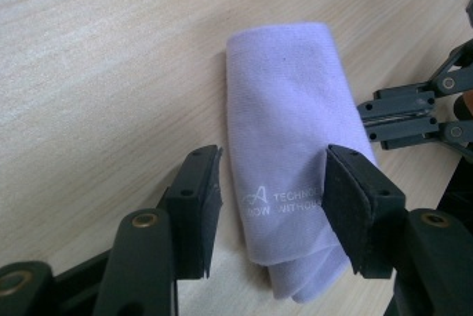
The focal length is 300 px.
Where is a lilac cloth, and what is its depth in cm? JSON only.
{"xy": [294, 115], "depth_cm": 9.3}
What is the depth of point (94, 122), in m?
0.092
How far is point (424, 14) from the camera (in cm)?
22.6
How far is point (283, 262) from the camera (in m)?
0.098
